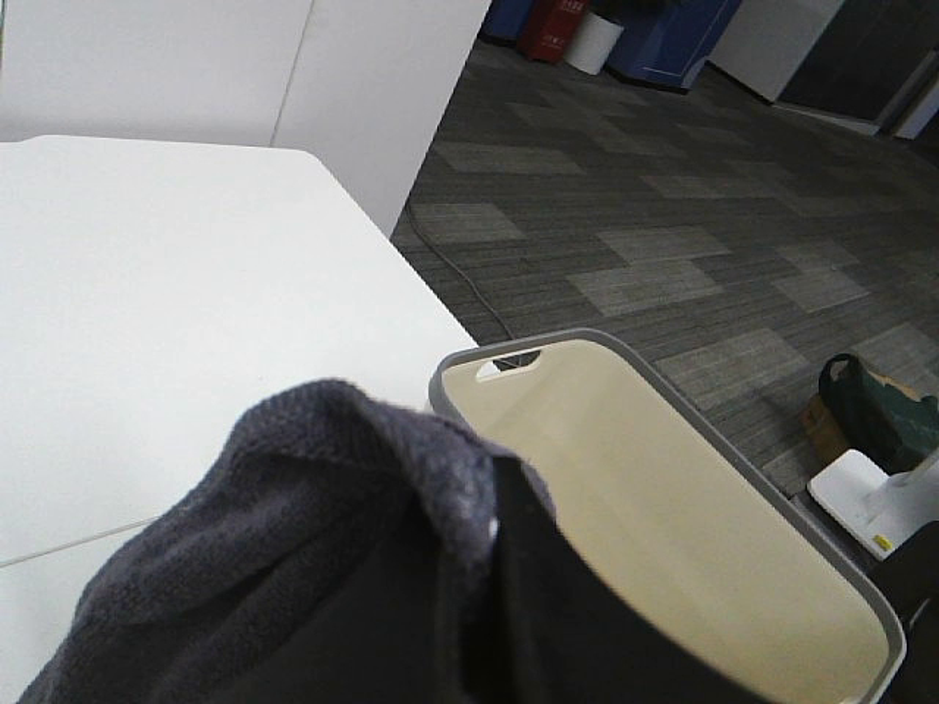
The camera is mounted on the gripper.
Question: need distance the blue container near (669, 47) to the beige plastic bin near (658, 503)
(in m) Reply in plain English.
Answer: About 5.996 m, straight-line.

